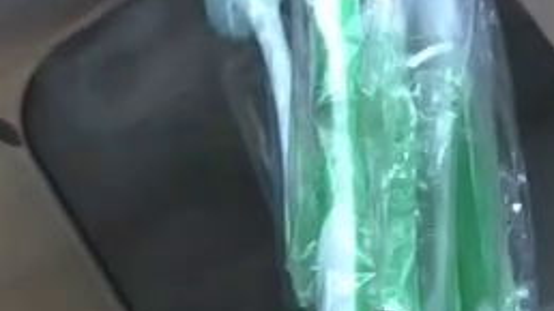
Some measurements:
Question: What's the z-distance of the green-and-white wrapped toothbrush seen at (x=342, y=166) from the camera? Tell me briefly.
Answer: About 11.2 centimetres from the camera.

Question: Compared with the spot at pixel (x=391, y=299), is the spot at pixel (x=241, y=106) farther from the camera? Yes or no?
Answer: yes

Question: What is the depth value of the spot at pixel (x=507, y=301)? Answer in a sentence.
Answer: Its depth is about 13.4 centimetres.

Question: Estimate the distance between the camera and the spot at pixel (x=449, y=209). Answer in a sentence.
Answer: The camera is 12.6 centimetres from the spot at pixel (x=449, y=209).

